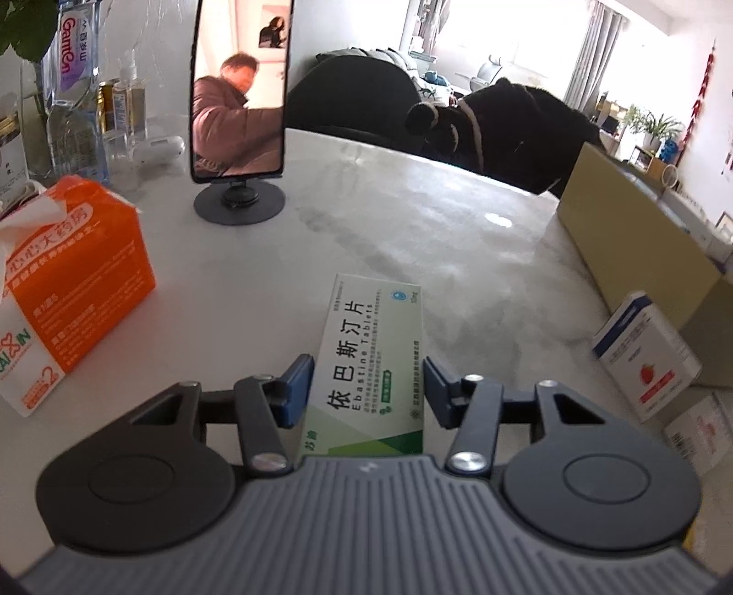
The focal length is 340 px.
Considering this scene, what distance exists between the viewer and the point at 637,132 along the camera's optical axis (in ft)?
7.941

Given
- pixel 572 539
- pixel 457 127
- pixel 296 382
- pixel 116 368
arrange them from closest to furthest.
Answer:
pixel 572 539
pixel 296 382
pixel 116 368
pixel 457 127

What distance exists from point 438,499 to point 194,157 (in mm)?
238

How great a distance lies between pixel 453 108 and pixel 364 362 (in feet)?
2.832

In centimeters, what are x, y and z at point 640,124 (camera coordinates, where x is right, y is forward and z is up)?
(273.2, 233.3, 161.5)

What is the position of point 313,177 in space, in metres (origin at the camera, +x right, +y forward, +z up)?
(-0.058, 0.339, 0.111)

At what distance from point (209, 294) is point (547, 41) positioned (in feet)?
16.126

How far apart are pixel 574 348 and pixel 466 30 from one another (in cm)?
465.4

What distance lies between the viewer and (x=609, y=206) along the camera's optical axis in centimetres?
28.2

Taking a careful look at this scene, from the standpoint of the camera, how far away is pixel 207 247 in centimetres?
22.7

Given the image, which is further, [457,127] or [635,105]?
[635,105]

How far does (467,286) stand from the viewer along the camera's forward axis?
25.0 centimetres

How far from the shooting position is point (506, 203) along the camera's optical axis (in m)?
0.390

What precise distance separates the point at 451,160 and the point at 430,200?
1.841 feet

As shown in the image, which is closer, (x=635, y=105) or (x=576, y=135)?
(x=576, y=135)

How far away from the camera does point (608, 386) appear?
0.644 ft

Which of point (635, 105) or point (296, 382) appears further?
point (635, 105)

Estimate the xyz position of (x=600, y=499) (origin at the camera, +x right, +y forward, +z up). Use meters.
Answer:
(0.044, 0.044, -0.041)

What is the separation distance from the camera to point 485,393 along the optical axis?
0.092m

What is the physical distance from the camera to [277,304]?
202 millimetres

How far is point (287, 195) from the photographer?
0.302m

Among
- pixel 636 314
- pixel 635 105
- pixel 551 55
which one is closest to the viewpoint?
pixel 636 314

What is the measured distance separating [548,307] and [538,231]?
0.138 meters
